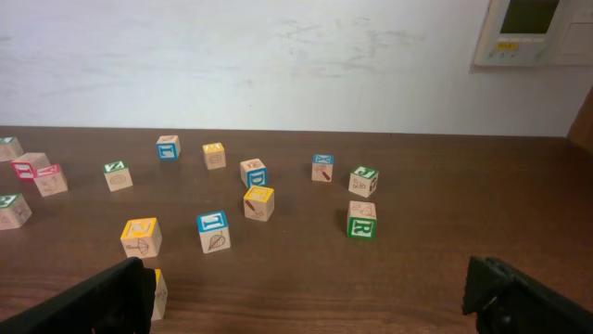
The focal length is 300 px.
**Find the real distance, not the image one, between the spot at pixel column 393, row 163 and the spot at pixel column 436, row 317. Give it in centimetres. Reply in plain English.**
The estimated distance from the spot at pixel column 436, row 317 to the spot at pixel column 393, row 163 is 29.1 centimetres.

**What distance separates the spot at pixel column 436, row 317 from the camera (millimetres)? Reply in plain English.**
The camera is separated from the spot at pixel column 436, row 317 by 268 millimetres.

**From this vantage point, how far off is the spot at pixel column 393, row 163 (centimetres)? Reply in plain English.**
The spot at pixel column 393, row 163 sits 51.9 centimetres from the camera.

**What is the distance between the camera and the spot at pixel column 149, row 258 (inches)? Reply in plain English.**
From the viewpoint of this photo, the spot at pixel column 149, row 258 is 12.7 inches away.

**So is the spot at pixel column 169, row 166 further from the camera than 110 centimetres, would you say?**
no

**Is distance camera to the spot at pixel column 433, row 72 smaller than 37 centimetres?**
no

